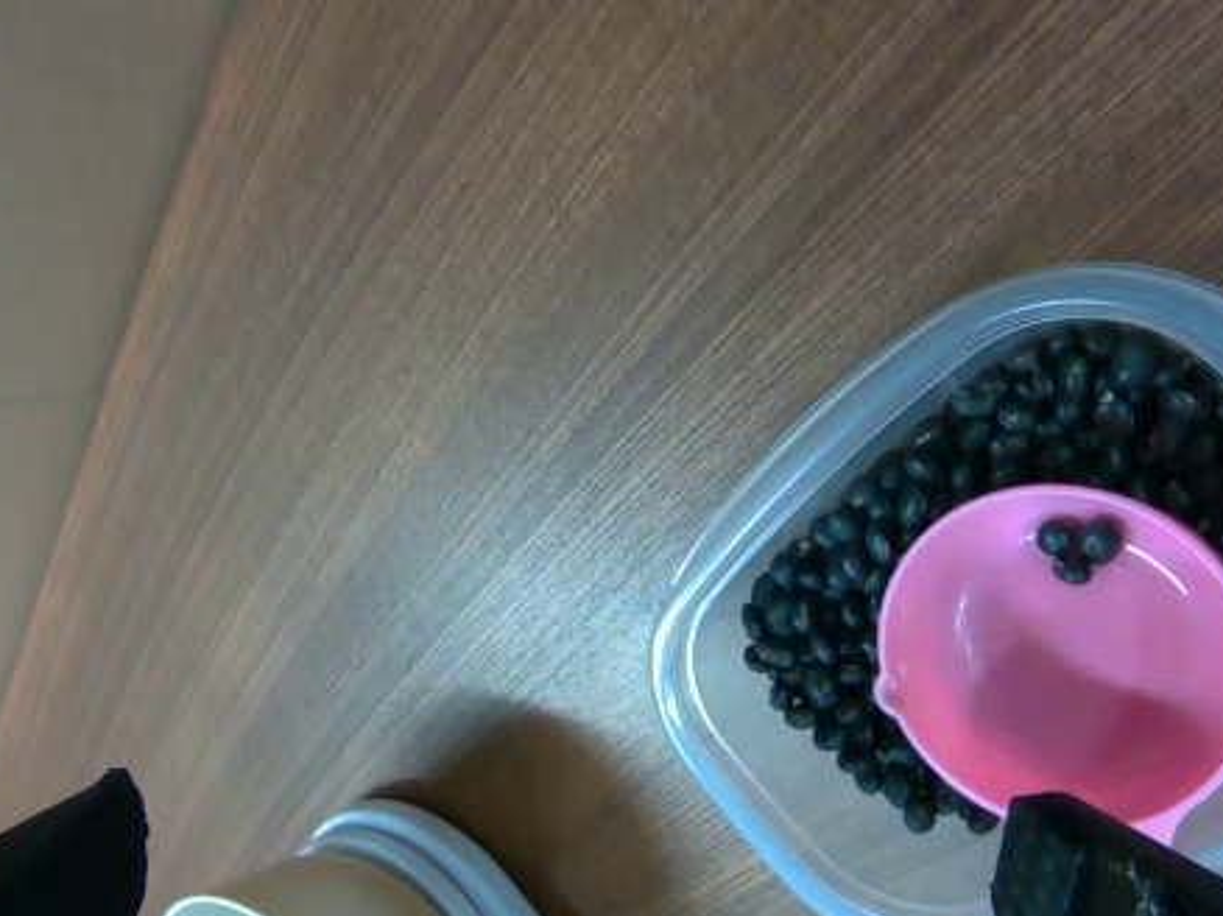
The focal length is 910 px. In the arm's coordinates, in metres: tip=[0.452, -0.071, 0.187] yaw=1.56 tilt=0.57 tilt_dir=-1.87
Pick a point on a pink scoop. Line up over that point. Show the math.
Pink scoop: at (1062, 688)
Spot straight below the gripper: (920, 494)
Gap right in the image: about 0.037 m
Gap up in the image: about -0.042 m
Image right, in the arm's axes = (cos(yaw), sin(yaw)) = (cos(1.56), sin(1.56)) = (0.011, 1.000)
Image up, in the arm's axes = (-sin(yaw), cos(yaw)) = (-1.000, 0.011)
Move = gap right * image right + gap up * image up = 0.037 * (0.011, 1.000) + (-0.042) * (-1.000, 0.011) = (0.042, 0.037) m
Goal = tip + move = (0.452, -0.071) + (0.042, 0.037) = (0.494, -0.034) m
Distance to move = sqrt(0.042^2 + 0.037^2) = 0.056 m
Lined up before moving (within 0.02 m)? 0.056 >= 0.02, so no
